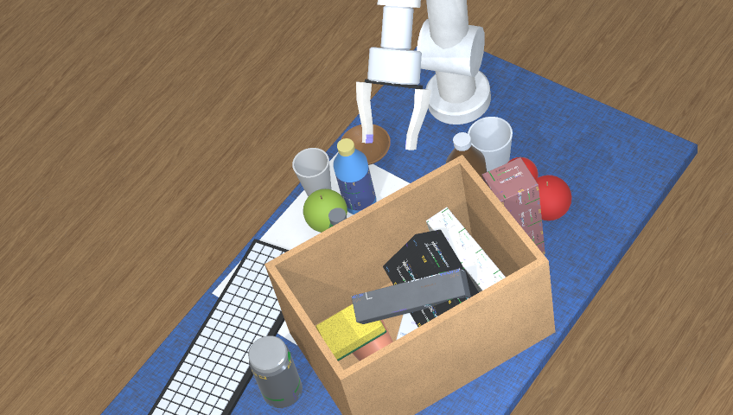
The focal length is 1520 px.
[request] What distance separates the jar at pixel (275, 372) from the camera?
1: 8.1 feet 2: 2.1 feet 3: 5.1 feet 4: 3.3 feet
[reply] 1
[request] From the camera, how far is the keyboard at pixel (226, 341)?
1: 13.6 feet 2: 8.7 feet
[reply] 2
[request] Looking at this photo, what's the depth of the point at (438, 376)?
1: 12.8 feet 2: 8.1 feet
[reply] 2
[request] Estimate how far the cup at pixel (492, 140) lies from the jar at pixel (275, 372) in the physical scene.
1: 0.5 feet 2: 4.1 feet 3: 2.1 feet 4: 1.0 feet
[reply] 3
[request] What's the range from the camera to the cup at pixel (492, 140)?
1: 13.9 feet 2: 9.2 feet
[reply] 2
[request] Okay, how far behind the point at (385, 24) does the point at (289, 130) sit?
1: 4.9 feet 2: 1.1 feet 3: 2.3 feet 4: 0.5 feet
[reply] 1
